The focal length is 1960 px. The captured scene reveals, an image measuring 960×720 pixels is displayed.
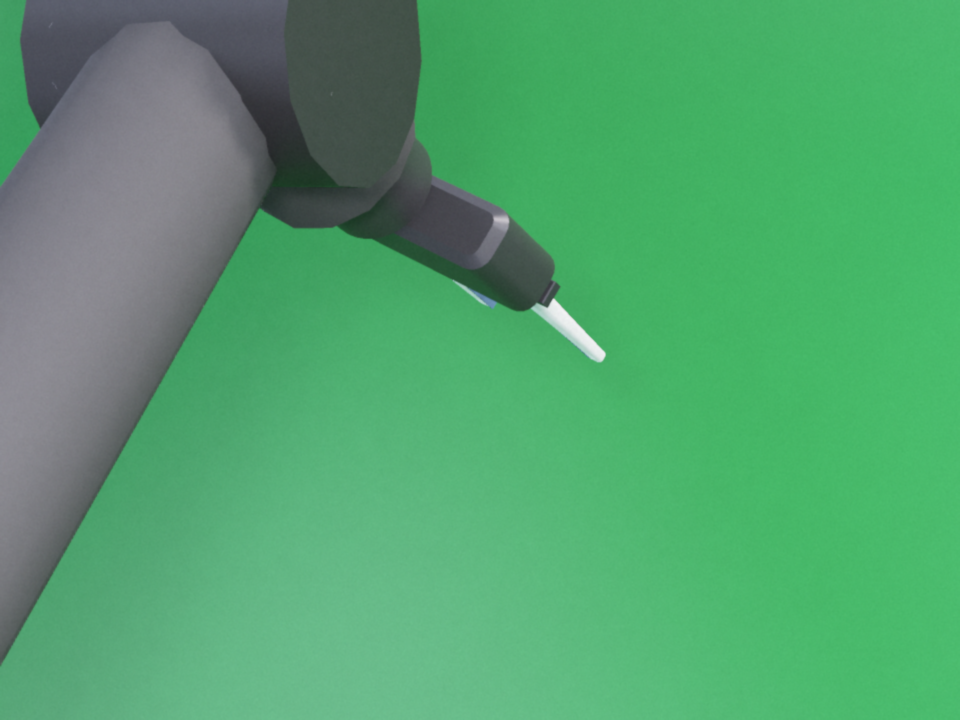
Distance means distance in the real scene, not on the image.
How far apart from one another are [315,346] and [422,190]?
1.820 ft

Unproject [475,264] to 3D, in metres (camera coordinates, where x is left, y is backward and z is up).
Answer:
(0.002, -0.699, 0.034)

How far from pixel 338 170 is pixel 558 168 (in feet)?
2.26

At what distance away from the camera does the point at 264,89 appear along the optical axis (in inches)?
22.62

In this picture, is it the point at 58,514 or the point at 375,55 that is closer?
the point at 58,514

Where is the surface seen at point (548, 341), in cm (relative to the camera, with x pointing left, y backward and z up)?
(-4.2, -119.1, 1.1)

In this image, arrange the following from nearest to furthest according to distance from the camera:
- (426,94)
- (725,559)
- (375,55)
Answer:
(375,55)
(725,559)
(426,94)

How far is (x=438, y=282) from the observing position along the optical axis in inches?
49.24

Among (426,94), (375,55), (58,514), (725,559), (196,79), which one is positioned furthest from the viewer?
(426,94)

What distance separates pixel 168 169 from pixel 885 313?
25.71 inches

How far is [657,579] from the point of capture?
3.489ft

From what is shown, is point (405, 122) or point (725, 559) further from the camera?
point (725, 559)

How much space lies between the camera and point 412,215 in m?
0.71

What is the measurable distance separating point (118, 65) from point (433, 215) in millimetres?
165

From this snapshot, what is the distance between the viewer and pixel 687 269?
119.0 centimetres

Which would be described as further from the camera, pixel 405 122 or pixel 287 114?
pixel 405 122

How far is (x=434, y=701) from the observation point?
1.06 meters

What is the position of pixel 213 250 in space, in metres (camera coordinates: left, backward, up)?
(0.077, -0.565, 0.031)

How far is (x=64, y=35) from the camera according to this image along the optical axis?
60.0 cm

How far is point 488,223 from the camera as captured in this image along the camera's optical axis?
0.70 m

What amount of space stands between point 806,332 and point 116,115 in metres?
0.65

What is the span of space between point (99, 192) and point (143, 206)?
0.041 ft

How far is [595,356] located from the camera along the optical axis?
0.83m
